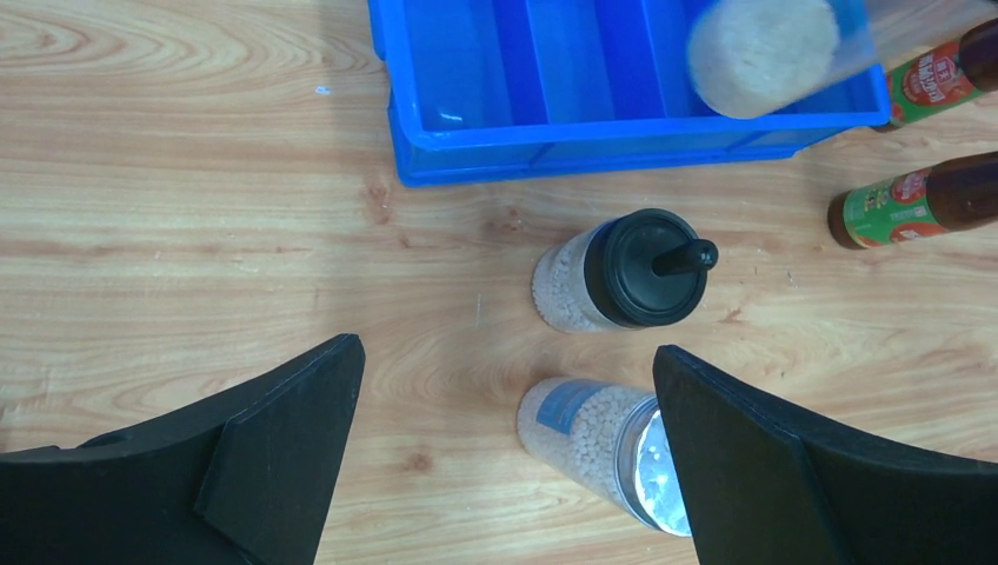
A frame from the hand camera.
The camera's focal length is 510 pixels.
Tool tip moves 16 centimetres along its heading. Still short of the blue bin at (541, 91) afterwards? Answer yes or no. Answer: Yes
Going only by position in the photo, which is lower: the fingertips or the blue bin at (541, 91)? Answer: The fingertips
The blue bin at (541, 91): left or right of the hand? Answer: Right
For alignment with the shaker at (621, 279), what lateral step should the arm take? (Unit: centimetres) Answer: Right: 5.5 centimetres
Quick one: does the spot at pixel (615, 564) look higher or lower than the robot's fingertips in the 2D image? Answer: Lower
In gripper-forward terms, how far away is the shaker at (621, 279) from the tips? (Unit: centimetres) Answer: 8.4 centimetres
